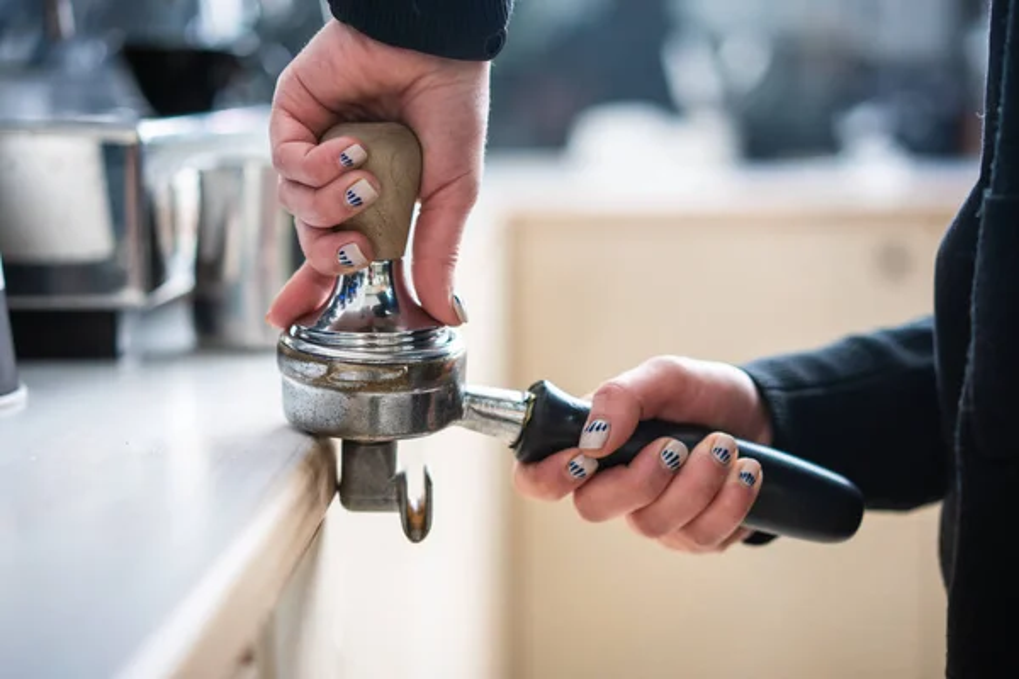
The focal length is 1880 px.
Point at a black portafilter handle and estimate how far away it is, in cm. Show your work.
Pixel: (782, 472)
Endpoints: (530, 411), (860, 516)
Size in pixels = √((860 − 530)² + (516 − 411)²) = 346 px
True size ≈ 12.8 cm
Depth = focal length × true size / size in pixels = 1880 × 12.8 / 346 = 69.5 cm
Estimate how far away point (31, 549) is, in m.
0.53
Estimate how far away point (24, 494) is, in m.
0.57
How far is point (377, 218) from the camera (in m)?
0.61
